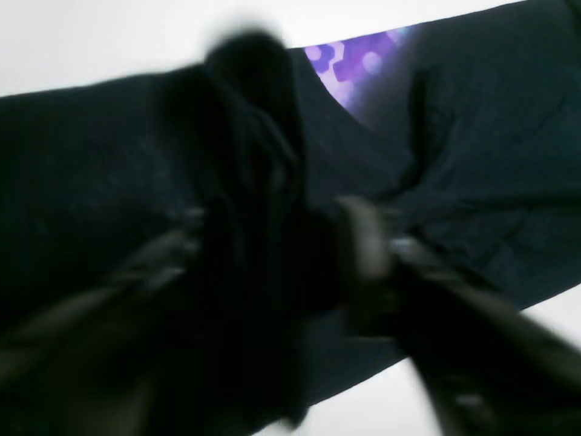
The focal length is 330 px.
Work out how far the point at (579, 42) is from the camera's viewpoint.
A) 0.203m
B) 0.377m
A)
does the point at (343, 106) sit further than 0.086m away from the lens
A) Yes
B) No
A)
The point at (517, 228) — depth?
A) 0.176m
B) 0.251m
A)
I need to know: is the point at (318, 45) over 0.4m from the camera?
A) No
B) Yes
A)
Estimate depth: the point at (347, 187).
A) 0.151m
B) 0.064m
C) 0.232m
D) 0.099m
A)
